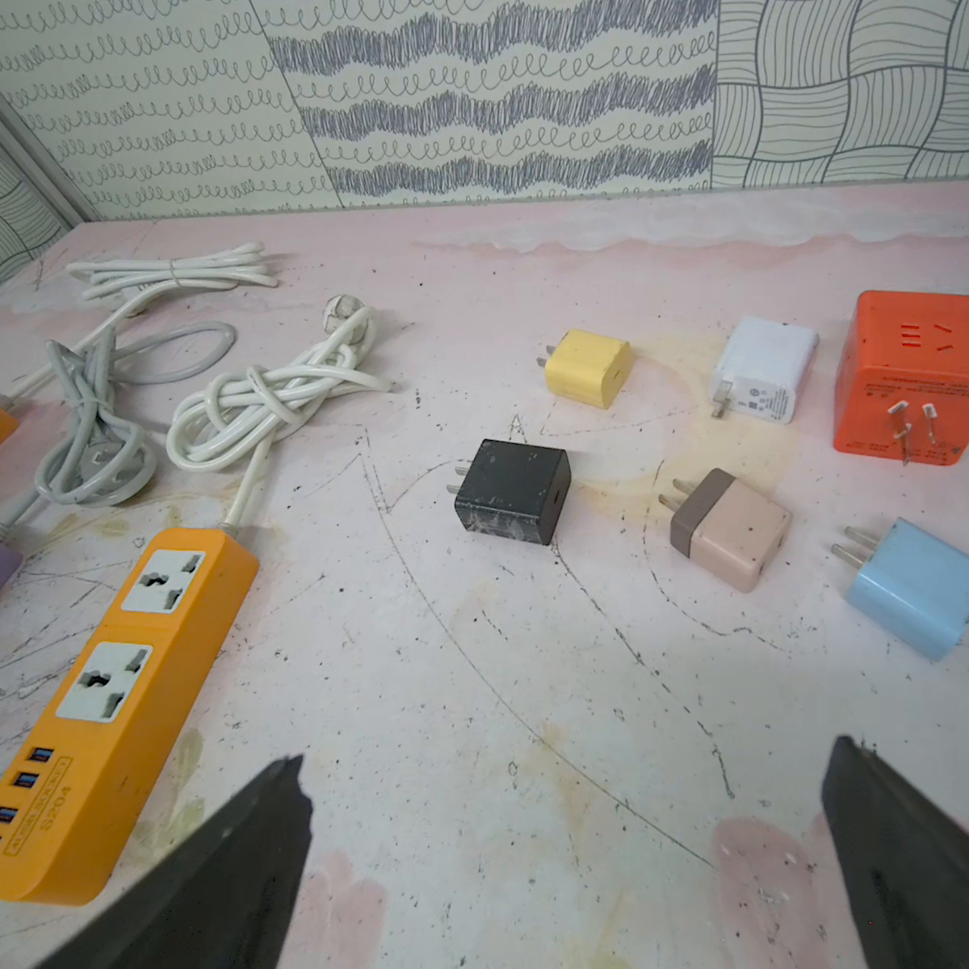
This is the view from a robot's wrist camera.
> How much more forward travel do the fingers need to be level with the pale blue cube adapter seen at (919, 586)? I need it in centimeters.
Approximately 12.4 cm.
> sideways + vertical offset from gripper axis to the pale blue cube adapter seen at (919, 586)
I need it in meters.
Right 0.149 m, down 0.054 m.
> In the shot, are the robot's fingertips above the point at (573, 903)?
Yes.
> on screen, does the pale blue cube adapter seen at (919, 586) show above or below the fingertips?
Above.
